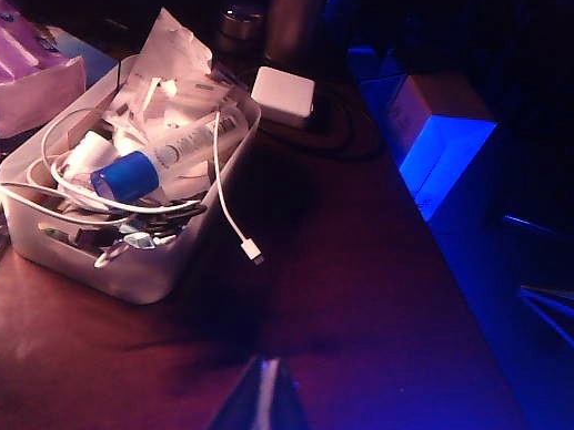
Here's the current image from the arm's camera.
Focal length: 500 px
[request] The liquid glue at [138, 172], left or right of the fingertips, and how much? (Unit: mm)
[reply] Left 140mm.
[request] Distance the end effector must still advance to draw even with the liquid glue at [138, 172]? (Unit: mm)
[reply] 292mm.
